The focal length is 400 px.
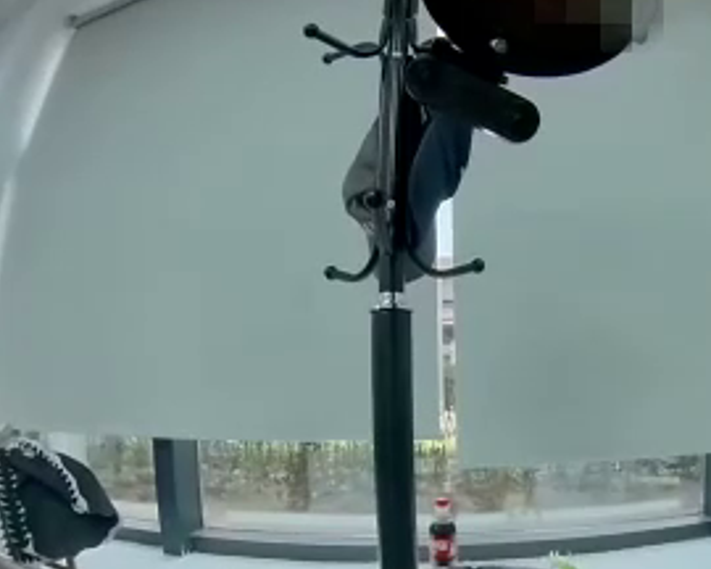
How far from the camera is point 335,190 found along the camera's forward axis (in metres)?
1.12

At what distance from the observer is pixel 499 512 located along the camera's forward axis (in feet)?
3.23

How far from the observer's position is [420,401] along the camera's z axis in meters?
0.93

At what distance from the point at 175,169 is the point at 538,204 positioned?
1.10 meters

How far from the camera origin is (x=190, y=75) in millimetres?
1389

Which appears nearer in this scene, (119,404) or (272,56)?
(119,404)

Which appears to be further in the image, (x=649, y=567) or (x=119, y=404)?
(x=119, y=404)

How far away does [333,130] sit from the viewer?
117.8 cm

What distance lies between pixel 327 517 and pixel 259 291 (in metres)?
0.70

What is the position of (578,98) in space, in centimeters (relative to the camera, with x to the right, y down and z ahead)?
(62.0, -58.3, 103.6)

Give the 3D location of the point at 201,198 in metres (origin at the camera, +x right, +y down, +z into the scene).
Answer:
(-0.466, -0.262, 1.233)

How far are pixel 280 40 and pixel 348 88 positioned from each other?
35.6cm

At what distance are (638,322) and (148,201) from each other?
148.8 cm

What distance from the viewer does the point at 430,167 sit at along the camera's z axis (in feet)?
1.57

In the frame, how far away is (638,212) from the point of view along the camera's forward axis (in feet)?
2.99

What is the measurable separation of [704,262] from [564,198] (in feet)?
1.44

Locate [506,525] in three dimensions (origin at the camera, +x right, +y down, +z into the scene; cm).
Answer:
(42.3, 70.9, 96.6)

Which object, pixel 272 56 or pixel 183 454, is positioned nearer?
pixel 183 454

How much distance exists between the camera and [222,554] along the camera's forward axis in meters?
1.05

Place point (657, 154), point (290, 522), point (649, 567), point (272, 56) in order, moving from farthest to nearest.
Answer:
point (272, 56)
point (290, 522)
point (657, 154)
point (649, 567)

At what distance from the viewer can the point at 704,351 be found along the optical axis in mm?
772

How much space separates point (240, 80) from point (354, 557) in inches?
59.61

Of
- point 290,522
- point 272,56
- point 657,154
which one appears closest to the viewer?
point 657,154
